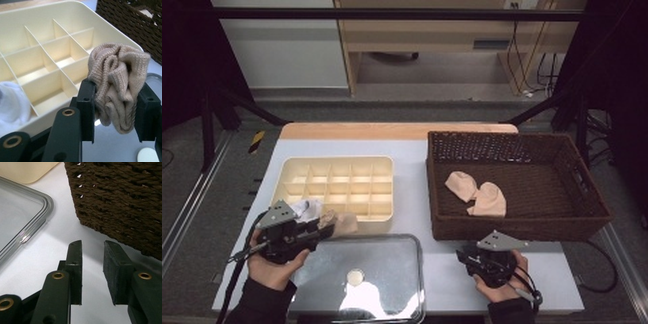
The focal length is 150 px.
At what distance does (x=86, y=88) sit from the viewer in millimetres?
87

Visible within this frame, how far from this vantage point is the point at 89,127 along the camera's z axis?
7.7cm

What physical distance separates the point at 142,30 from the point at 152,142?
23.4 centimetres

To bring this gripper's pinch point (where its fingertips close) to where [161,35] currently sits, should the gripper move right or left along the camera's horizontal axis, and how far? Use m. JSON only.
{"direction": "right", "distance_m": 0.142}

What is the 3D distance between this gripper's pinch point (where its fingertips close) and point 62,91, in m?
0.15

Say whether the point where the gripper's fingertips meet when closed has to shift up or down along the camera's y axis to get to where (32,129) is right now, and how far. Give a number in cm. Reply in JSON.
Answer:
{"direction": "down", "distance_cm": 4.0}

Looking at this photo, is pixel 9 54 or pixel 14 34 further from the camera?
pixel 14 34

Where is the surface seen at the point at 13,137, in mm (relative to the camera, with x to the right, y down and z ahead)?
(-26, 22, 60)

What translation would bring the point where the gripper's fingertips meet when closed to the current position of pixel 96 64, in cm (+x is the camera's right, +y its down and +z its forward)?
(-1.3, -1.8, -2.2)

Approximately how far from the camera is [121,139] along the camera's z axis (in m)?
0.21

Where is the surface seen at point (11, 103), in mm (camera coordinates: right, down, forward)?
(-70, 22, 158)

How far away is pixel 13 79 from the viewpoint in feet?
0.85

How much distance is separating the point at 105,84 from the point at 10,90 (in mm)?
116

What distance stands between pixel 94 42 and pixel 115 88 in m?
0.24

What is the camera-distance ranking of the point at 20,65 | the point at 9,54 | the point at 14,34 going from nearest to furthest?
the point at 9,54 → the point at 20,65 → the point at 14,34

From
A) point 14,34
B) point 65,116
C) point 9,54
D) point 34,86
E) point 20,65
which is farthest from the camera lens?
point 14,34

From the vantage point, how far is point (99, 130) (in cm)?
21.5

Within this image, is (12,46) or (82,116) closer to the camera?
(82,116)

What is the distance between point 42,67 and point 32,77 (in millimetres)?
27

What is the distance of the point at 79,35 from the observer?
0.28 meters

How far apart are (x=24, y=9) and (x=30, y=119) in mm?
191

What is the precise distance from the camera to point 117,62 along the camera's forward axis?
8.8cm

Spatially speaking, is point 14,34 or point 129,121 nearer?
point 129,121

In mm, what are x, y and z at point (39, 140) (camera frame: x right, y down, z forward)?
(-18, 26, 66)

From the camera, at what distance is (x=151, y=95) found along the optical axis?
7.4 centimetres

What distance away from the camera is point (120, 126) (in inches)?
3.65
